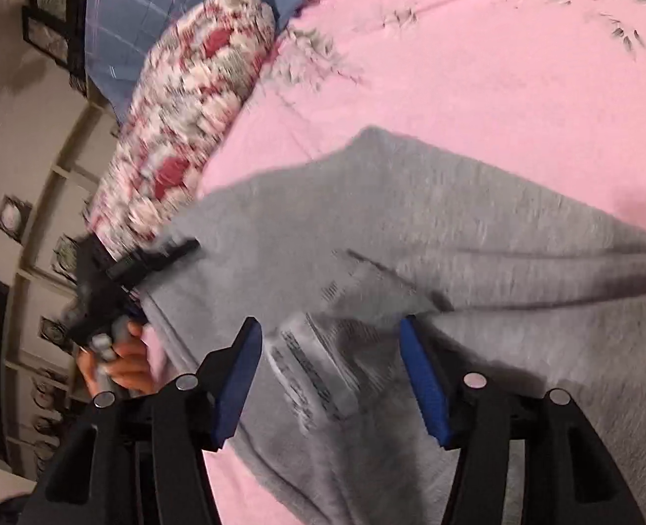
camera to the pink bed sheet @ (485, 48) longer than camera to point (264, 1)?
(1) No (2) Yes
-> (1) No
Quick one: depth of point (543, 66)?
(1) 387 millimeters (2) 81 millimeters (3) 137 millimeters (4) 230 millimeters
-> (3) 137 millimeters
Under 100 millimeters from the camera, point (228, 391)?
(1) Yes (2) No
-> (1) Yes
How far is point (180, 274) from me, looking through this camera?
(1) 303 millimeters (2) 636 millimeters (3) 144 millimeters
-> (1) 303 millimeters
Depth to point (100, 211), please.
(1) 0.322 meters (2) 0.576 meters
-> (2) 0.576 meters
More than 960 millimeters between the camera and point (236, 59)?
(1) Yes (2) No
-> (2) No
